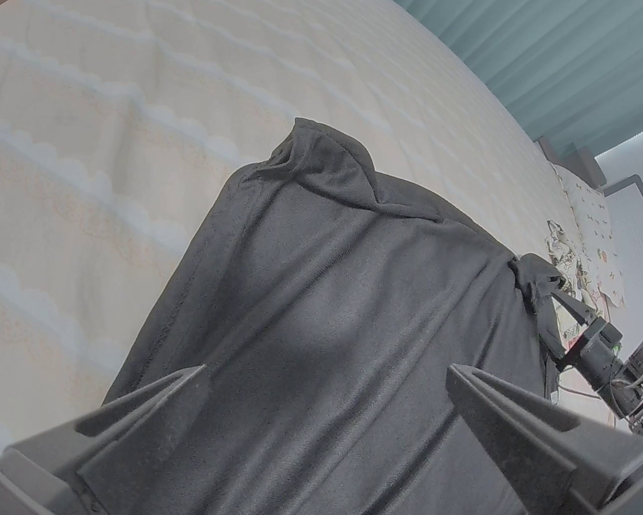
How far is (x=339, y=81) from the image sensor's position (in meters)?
0.272

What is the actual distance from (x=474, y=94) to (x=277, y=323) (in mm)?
885

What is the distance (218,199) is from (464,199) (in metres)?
0.317

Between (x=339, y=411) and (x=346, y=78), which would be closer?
(x=339, y=411)

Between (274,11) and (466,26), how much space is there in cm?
125.1

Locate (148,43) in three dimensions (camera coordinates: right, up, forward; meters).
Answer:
(-0.162, 0.195, 0.165)

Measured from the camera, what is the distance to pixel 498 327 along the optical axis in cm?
27.0

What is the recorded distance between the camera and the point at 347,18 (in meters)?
0.380

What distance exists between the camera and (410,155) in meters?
0.290

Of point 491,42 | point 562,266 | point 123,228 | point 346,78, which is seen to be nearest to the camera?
point 123,228

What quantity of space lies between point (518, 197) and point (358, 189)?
0.499 m

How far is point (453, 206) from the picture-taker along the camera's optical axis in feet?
0.929

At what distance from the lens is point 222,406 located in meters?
0.124

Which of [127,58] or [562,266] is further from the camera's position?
[562,266]

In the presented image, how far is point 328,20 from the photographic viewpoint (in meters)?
0.334

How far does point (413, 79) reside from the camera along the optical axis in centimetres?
40.2

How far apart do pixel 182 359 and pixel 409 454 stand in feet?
0.582

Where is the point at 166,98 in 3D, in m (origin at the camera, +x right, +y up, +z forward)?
(-0.122, 0.122, 0.162)

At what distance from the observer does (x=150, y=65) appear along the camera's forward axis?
162mm

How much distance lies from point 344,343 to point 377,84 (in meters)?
0.343

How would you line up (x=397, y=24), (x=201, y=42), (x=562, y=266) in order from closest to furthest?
(x=201, y=42), (x=562, y=266), (x=397, y=24)

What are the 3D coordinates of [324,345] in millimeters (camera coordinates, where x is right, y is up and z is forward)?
(2, -58, 165)
